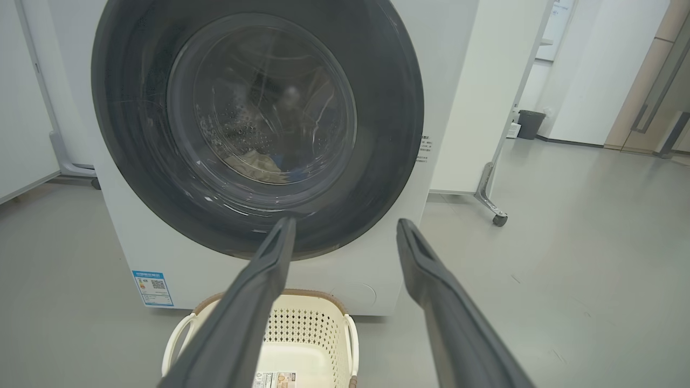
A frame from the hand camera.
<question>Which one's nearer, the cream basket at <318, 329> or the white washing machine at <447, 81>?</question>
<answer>the white washing machine</answer>
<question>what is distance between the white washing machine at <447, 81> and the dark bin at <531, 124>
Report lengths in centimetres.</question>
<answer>approximately 367.5 centimetres</answer>
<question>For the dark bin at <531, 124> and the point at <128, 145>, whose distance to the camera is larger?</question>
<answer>the dark bin at <531, 124></answer>
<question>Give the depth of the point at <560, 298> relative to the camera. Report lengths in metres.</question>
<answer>approximately 0.795 metres</answer>
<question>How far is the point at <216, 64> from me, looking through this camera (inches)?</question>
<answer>approximately 16.2 inches</answer>
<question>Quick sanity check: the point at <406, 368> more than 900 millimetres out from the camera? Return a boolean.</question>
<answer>false</answer>
